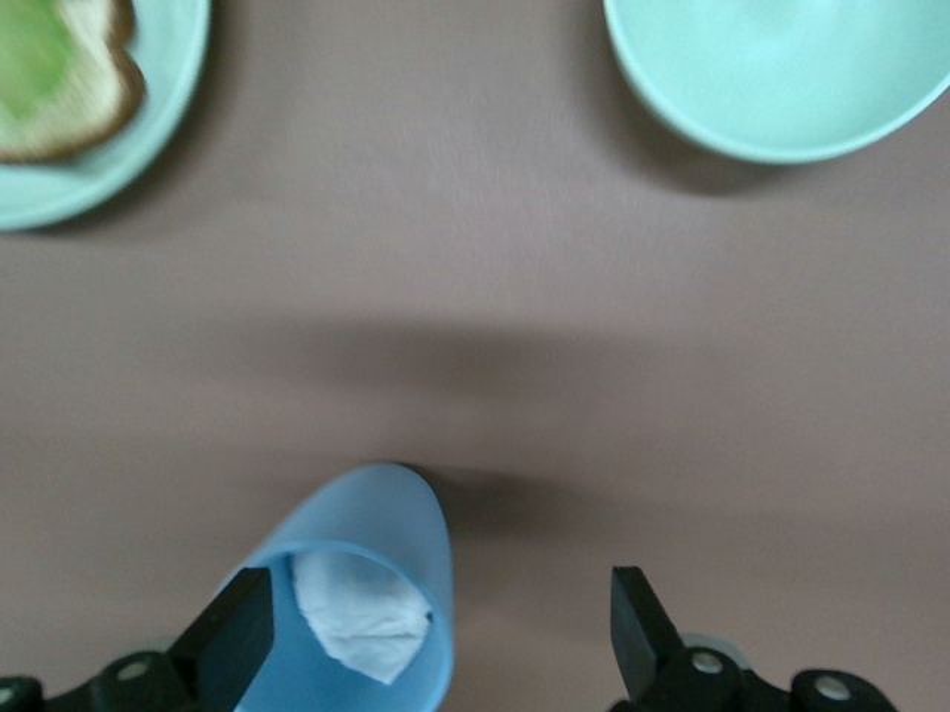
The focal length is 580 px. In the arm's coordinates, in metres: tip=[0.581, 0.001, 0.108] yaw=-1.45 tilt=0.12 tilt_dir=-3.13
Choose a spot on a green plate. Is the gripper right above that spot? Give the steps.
Green plate: at (45, 193)
Spot straight below the gripper: (461, 442)
Error right in the image: about -0.177 m
Error up in the image: about 0.118 m
Image right, in the arm's axes = (cos(yaw), sin(yaw)) = (cos(-1.45), sin(-1.45)) = (0.121, -0.993)
Image up, in the arm's axes = (-sin(yaw), cos(yaw)) = (0.993, 0.121)
Move = error right * image right + error up * image up = -0.177 * (0.121, -0.993) + 0.118 * (0.993, 0.121) = (0.096, 0.190) m
Goal = tip + move = (0.581, 0.001) + (0.096, 0.190) = (0.677, 0.191) m
Distance to move = sqrt(0.096^2 + 0.190^2) = 0.213 m
Lined up (within 0.02 m)? 0.213 >= 0.02, so no
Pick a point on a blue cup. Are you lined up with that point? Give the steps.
Blue cup: at (377, 512)
Spot straight below the gripper: (461, 442)
Error right in the image: about -0.027 m
Error up in the image: about -0.002 m
Image right, in the arm's axes = (cos(yaw), sin(yaw)) = (cos(-1.45), sin(-1.45)) = (0.121, -0.993)
Image up, in the arm's axes = (-sin(yaw), cos(yaw)) = (0.993, 0.121)
Move = error right * image right + error up * image up = -0.027 * (0.121, -0.993) + (-0.002) * (0.993, 0.121) = (-0.005, 0.027) m
Goal = tip + move = (0.581, 0.001) + (-0.005, 0.027) = (0.576, 0.028) m
Distance to move = sqrt((-0.005)^2 + 0.027^2) = 0.027 m
Lined up (within 0.02 m)? 0.027 >= 0.02, so no
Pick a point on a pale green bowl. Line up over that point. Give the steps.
Pale green bowl: at (763, 80)
Spot straight below the gripper: (461, 442)
Error right in the image: about 0.129 m
Error up in the image: about 0.159 m
Image right, in the arm's axes = (cos(yaw), sin(yaw)) = (cos(-1.45), sin(-1.45)) = (0.121, -0.993)
Image up, in the arm's axes = (-sin(yaw), cos(yaw)) = (0.993, 0.121)
Move = error right * image right + error up * image up = 0.129 * (0.121, -0.993) + 0.159 * (0.993, 0.121) = (0.173, -0.109) m
Goal = tip + move = (0.581, 0.001) + (0.173, -0.109) = (0.754, -0.108) m
Distance to move = sqrt(0.173^2 + (-0.109)^2) = 0.204 m
Already lined up (within 0.02 m)? 0.204 >= 0.02, so no
